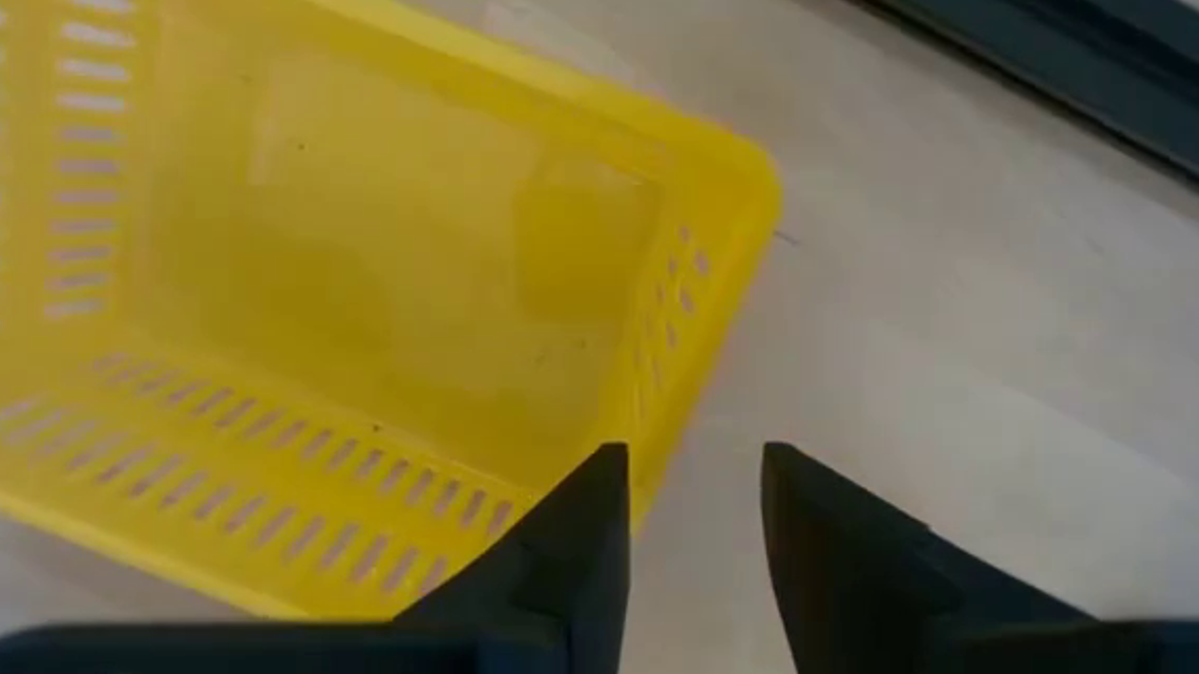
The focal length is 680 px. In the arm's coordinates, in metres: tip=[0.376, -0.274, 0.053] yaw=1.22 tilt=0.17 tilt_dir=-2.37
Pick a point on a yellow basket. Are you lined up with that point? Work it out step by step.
Yellow basket: at (360, 255)
Where the gripper would land: (710, 373)
Offset right in the image ≈ -0.083 m
Offset up in the image ≈ 0.027 m
Image right, in the arm's axes = (cos(yaw), sin(yaw)) = (cos(1.22), sin(1.22)) = (0.344, 0.939)
Image up, in the arm's axes = (-sin(yaw), cos(yaw)) = (-0.939, 0.344)
Move = offset right × image right + offset up × image up = -0.083 × (0.344, 0.939) + 0.027 × (-0.939, 0.344) = (-0.054, -0.069) m
Goal = tip + move = (0.376, -0.274) + (-0.054, -0.069) = (0.322, -0.343) m
Distance to move = √((-0.054)² + (-0.069)²) = 0.088 m
Lined up (within 0.02 m)? 0.088 ≥ 0.02, so no
